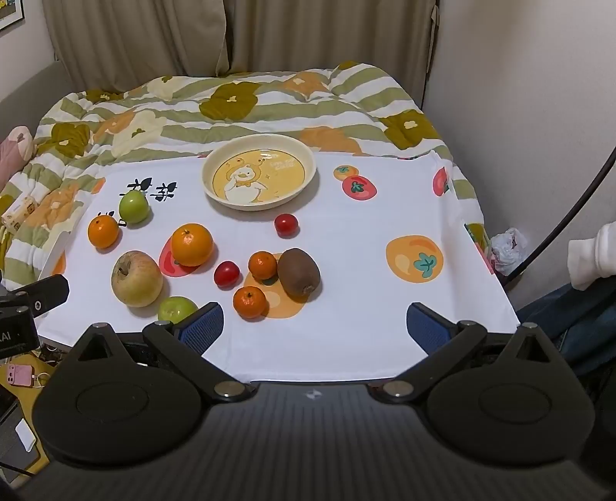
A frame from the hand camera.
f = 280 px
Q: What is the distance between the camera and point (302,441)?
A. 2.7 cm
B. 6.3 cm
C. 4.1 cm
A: C.
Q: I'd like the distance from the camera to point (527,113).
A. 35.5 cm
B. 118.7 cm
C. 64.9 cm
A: C.
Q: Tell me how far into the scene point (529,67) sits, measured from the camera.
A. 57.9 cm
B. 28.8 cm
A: A.
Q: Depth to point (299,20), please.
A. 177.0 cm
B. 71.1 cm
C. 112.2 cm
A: C.
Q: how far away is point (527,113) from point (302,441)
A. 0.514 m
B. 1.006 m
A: B.
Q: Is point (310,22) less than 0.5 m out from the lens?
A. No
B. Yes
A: A.
